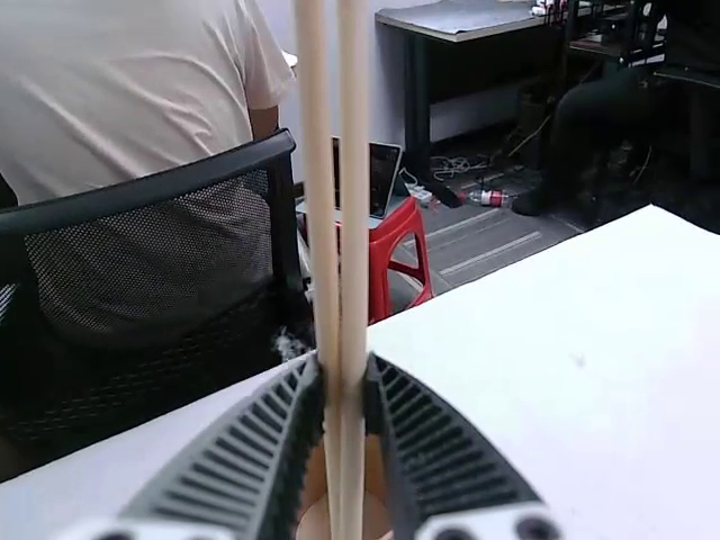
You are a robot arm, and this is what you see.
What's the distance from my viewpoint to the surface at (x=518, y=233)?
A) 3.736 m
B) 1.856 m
B
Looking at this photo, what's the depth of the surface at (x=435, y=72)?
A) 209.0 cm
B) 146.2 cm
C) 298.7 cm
A
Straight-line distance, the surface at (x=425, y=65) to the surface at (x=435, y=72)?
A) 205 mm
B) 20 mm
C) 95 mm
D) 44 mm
C
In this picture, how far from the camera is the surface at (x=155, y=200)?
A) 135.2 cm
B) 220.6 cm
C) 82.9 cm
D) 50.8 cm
D
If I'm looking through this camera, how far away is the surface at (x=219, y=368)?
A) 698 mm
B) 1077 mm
A
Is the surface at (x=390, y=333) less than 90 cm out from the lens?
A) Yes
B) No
A
